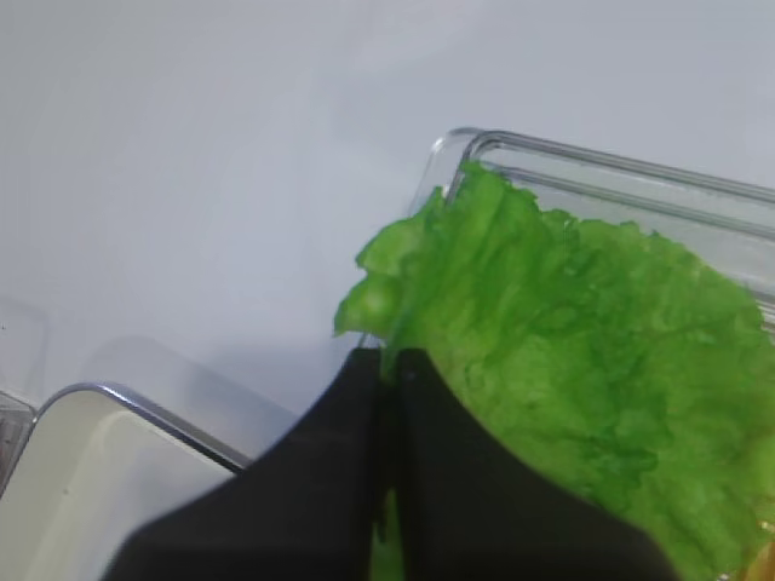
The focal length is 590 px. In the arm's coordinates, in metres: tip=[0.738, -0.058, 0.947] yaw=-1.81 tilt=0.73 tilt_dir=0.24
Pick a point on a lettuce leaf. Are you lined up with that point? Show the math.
Lettuce leaf: pixel (614, 362)
Spot straight below the gripper: (496, 407)
Offset right in the image ≈ 0.043 m
Offset up in the image ≈ 0.011 m
Image right, in the arm's axes = (cos(yaw), sin(yaw)) = (cos(-1.81), sin(-1.81)) = (-0.237, -0.972)
Image up, in the arm's axes = (-sin(yaw), cos(yaw)) = (0.972, -0.237)
Move = offset right × image right + offset up × image up = 0.043 × (-0.237, -0.972) + 0.011 × (0.972, -0.237) = (0.001, -0.044) m
New position = tip + move = (0.738, -0.058) + (0.001, -0.044) = (0.739, -0.102) m
Distance to move = √(0.001² + (-0.044)²) = 0.044 m
Lined up (within 0.02 m)? 0.044 ≥ 0.02, so no
